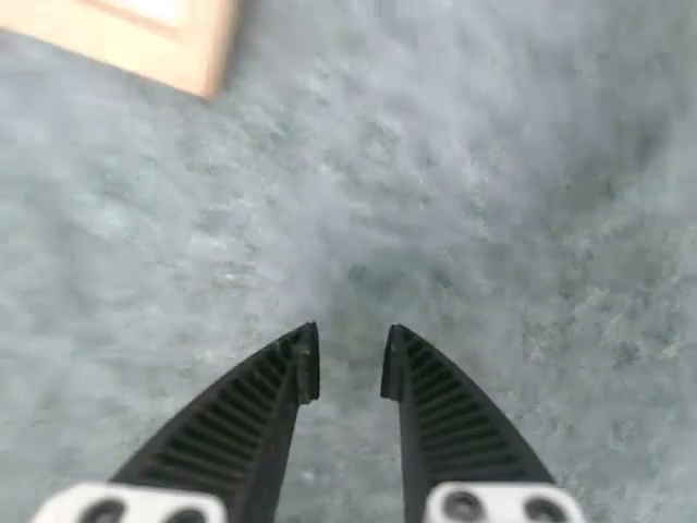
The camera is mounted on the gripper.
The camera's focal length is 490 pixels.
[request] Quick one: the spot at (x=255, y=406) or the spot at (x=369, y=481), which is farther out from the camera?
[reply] the spot at (x=369, y=481)
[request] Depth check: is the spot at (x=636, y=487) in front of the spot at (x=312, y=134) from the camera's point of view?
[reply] no
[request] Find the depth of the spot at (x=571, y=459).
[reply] approx. 5.6 inches
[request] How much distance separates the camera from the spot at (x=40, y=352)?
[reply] approx. 4.9 inches
